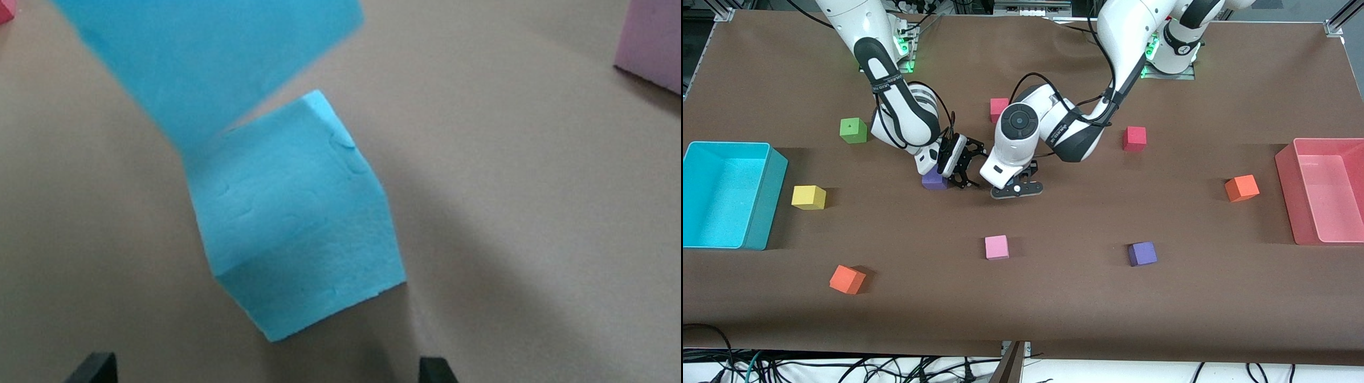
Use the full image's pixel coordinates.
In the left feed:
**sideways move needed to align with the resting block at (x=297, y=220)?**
0.008m right.

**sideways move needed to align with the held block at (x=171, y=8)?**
0.026m left.

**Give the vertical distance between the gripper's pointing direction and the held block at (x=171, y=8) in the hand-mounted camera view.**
0.109m up.

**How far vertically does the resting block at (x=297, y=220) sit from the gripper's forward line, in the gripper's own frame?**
0.047m up.

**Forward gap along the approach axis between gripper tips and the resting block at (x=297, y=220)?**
0.006m.

